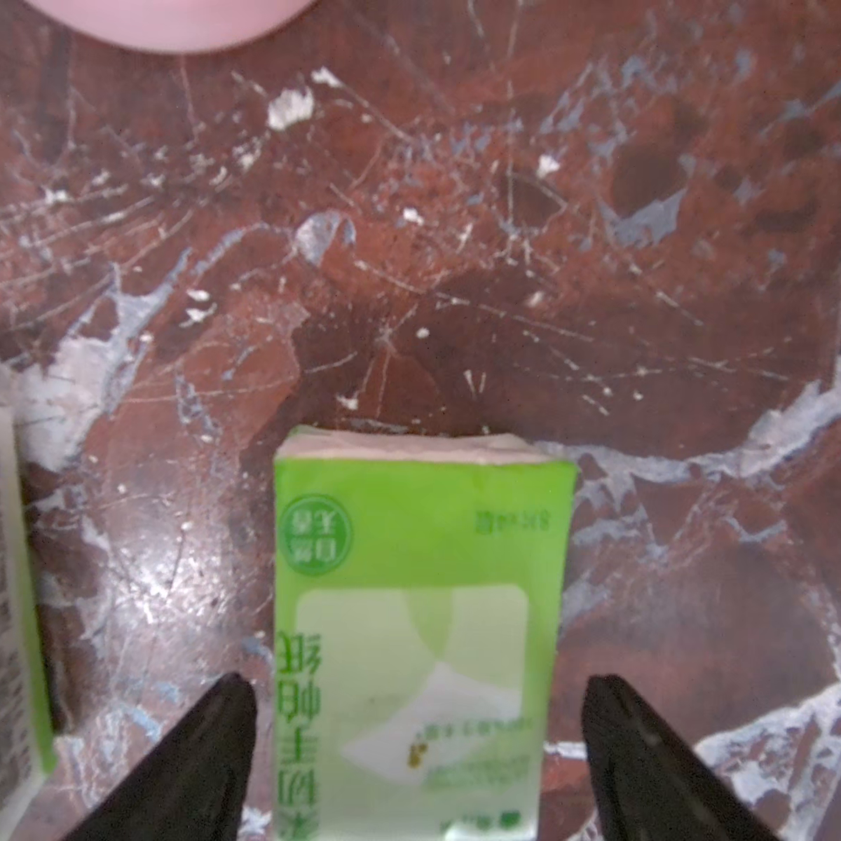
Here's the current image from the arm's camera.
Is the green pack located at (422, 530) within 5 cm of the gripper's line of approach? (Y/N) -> Y
